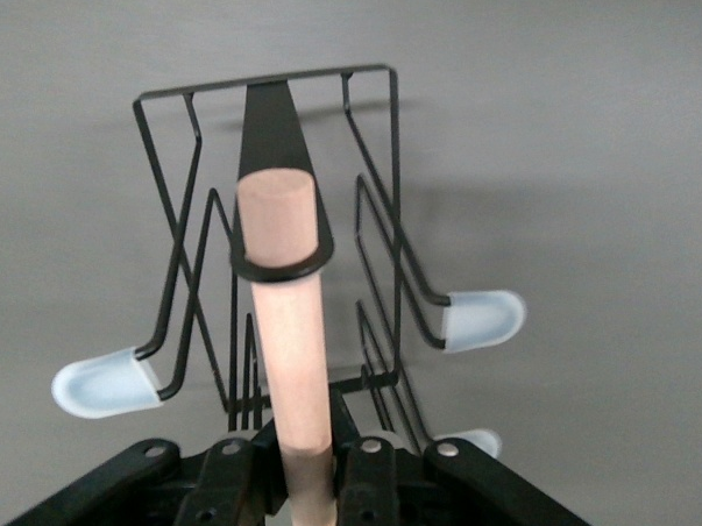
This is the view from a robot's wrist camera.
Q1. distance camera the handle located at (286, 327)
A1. 3.9in

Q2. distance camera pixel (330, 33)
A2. 11.7in

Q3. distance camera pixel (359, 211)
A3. 13.1in

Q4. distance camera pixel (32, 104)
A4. 11.7in

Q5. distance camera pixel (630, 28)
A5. 12.3in

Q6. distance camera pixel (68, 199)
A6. 12.5in

